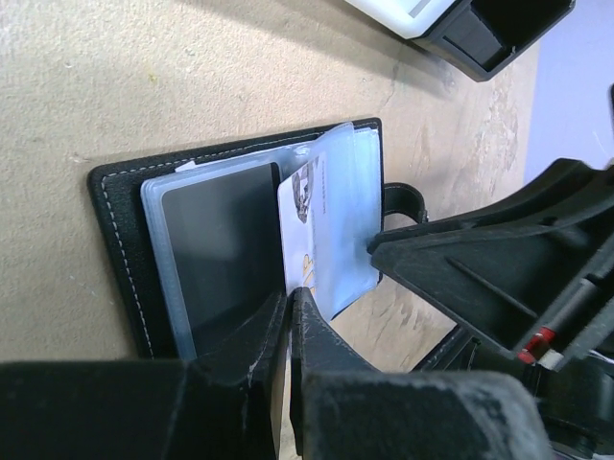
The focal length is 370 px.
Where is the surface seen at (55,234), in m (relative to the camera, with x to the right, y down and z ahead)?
(-0.070, 0.000, 0.101)

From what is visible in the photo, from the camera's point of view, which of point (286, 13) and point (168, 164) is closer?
point (168, 164)

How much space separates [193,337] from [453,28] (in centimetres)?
19.8

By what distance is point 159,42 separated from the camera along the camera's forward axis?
4.53 inches

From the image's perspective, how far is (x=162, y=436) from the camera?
3.1 cm

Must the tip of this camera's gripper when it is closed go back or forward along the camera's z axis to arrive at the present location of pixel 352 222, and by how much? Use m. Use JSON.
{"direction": "forward", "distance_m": 0.050}

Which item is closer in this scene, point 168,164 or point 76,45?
point 76,45

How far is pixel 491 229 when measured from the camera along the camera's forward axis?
0.173 meters

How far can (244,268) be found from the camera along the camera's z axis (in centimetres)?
14.4

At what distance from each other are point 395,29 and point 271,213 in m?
0.105

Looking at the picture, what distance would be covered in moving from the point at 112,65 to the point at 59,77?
0.015 metres

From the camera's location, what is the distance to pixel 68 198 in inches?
4.02

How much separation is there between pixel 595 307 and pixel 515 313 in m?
0.033

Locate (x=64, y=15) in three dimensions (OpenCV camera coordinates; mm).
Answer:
(-64, -56, 96)

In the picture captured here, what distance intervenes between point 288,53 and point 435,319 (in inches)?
11.05

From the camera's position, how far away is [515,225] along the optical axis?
170 millimetres

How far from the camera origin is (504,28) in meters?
0.239

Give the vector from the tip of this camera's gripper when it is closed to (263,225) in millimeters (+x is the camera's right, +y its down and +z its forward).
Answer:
(-11, -28, 1)

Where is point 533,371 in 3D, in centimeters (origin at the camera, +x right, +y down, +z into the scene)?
(22.2, 13.8, 36.9)

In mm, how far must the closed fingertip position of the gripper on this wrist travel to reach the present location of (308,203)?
40

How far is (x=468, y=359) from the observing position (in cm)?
39.8

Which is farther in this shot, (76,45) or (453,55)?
(453,55)

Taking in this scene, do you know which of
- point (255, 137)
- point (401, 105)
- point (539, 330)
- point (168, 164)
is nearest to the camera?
point (168, 164)

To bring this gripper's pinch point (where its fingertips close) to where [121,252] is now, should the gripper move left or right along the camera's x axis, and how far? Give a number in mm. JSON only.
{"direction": "left", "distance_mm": 48}

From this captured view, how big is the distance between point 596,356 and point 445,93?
27.0 cm

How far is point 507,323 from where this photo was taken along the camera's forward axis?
0.591 ft

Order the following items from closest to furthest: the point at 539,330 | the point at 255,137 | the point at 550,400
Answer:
1. the point at 255,137
2. the point at 539,330
3. the point at 550,400
